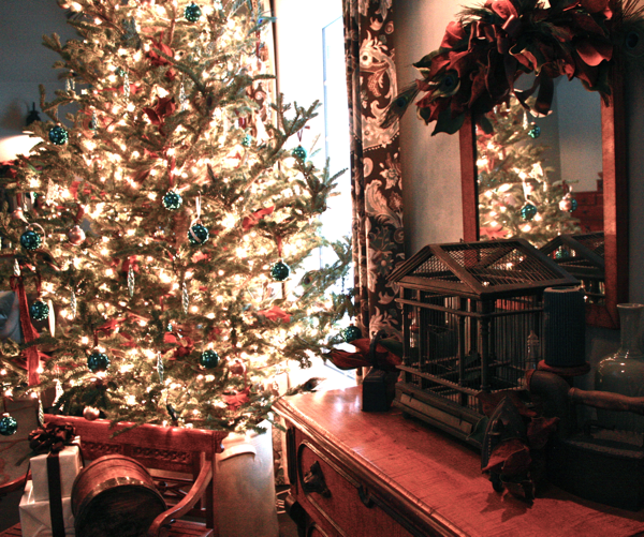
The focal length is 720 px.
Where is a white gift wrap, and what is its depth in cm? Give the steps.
Position in the image: (66, 472)
Opposite edges: (33, 492), (79, 452)
Span in the image = √((79 − 33)² + (492 − 452)²) = 61 px
True span ≈ 18.1 cm
Depth = focal length × true span / span in the image = 720 × 18.1 / 61 = 213.6 cm
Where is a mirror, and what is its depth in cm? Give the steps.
Position in the image: (561, 160)
Opposite edges: (527, 80), (617, 327)
Span in the image = √((617 − 527)² + (327 − 80)²) = 263 px
True span ≈ 64.9 cm
Depth = focal length × true span / span in the image = 720 × 64.9 / 263 = 177.7 cm
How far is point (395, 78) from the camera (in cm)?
246.2
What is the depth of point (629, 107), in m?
1.670
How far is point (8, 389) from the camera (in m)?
2.590
